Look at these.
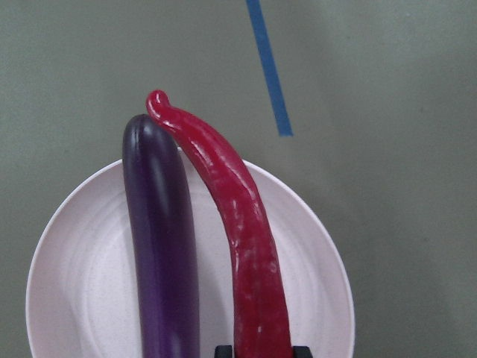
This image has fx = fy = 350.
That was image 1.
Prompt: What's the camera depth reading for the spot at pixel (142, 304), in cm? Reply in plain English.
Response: I'd say 21.6 centimeters.

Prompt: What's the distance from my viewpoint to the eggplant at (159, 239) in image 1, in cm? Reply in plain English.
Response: Depth: 21.1 centimeters.

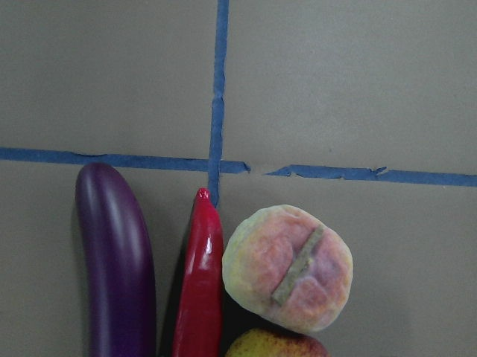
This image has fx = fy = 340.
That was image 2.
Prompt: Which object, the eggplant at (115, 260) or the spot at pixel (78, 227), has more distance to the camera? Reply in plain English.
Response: The spot at pixel (78, 227).

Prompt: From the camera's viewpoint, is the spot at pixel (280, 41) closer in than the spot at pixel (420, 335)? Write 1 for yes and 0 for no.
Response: 0

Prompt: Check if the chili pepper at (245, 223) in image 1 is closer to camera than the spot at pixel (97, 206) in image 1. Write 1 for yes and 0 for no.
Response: 1

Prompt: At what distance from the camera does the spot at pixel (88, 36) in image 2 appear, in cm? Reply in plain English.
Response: 29.2 centimeters, roughly.

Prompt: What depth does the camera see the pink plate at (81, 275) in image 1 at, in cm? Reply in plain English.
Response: It's 26.0 centimeters away.

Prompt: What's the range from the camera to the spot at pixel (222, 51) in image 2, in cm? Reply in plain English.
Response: Maybe 29.4 centimeters.

